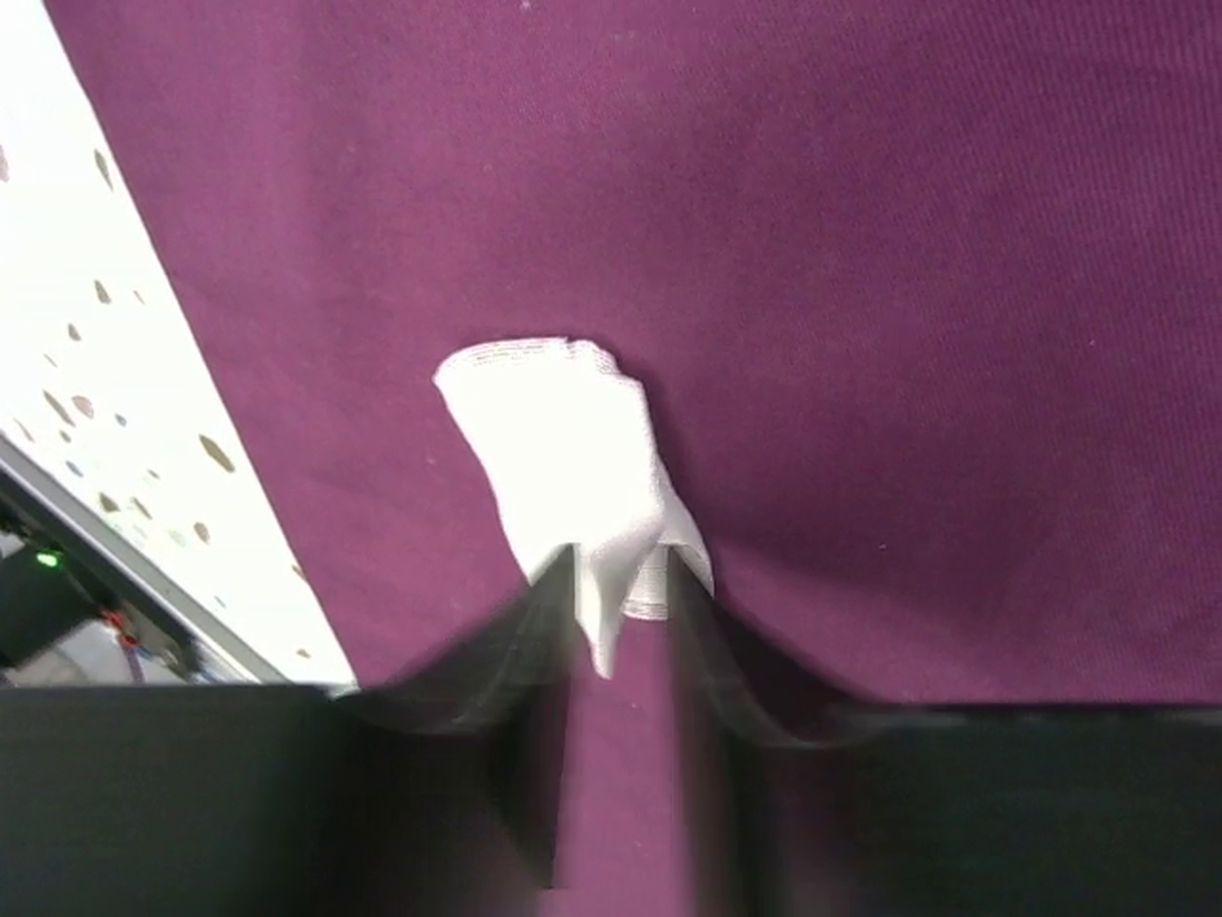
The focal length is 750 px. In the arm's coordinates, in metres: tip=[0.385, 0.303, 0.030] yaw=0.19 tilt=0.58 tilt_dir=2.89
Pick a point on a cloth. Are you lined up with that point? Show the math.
Cloth: at (558, 428)
Where the gripper would land: (629, 549)
Offset right in the image ≈ -0.020 m
Offset up in the image ≈ 0.020 m
Image right, in the arm's axes = (cos(yaw), sin(yaw)) = (cos(0.19), sin(0.19)) = (0.982, 0.189)
Image up, in the arm's axes = (-sin(yaw), cos(yaw)) = (-0.189, 0.982)
Move = offset right · image right + offset up · image up = -0.020 · (0.982, 0.189) + 0.020 · (-0.189, 0.982) = (-0.023, 0.016) m
Goal = tip + move = (0.385, 0.303) + (-0.023, 0.016) = (0.362, 0.319) m
Distance to move = √((-0.023)² + 0.016²) = 0.028 m
Lined up (within 0.02 m)? 0.028 ≥ 0.02, so no
